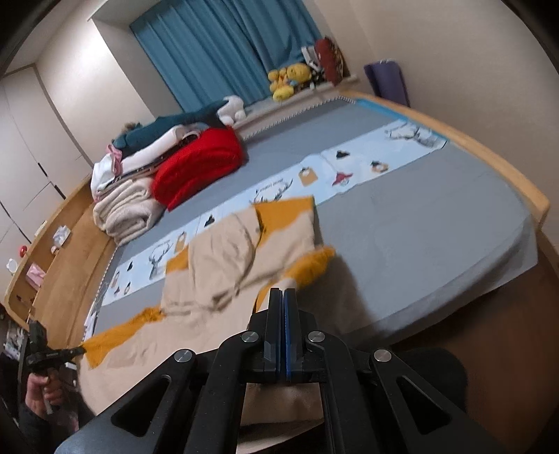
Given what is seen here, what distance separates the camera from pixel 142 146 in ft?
3.555

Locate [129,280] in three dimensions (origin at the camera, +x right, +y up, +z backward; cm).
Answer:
(-78.8, -22.3, -91.5)

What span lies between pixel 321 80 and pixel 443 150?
1140 mm

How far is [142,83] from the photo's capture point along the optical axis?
114.5 centimetres

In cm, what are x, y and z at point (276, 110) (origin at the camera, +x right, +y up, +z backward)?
(-3.4, 89.7, -135.0)

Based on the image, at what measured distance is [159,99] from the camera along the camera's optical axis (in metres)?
1.354

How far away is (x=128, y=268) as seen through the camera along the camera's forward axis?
3.337ft

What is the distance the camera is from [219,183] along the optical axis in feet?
3.641

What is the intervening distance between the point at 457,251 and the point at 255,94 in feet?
6.879

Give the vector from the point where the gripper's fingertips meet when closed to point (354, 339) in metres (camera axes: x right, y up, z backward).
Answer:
(0.138, -0.158, -0.240)

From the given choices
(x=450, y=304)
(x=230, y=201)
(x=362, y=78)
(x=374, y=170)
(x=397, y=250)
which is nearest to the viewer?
(x=450, y=304)

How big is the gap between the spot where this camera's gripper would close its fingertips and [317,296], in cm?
34.9

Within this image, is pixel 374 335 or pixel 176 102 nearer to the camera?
pixel 374 335

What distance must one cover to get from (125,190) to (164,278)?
755 mm

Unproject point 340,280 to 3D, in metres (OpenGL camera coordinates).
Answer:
(0.130, -0.092, -0.457)

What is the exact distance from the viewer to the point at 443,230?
0.399m

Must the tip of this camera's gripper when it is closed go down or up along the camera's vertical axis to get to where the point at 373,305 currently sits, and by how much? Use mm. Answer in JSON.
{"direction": "down", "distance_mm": 96}

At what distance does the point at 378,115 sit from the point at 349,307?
0.963m

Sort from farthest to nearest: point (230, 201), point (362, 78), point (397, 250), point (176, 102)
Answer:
point (176, 102), point (362, 78), point (230, 201), point (397, 250)

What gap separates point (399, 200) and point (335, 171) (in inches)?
11.06

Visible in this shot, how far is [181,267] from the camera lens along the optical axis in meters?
0.675

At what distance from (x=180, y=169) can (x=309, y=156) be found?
67.7 cm

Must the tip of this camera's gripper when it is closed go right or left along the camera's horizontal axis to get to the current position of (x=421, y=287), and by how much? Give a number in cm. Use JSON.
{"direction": "right", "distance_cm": 27.3}

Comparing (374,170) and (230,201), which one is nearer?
(374,170)

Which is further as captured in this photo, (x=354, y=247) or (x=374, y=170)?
(x=374, y=170)

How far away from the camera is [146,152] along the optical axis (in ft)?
3.470

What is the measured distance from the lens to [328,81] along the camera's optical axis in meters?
1.222
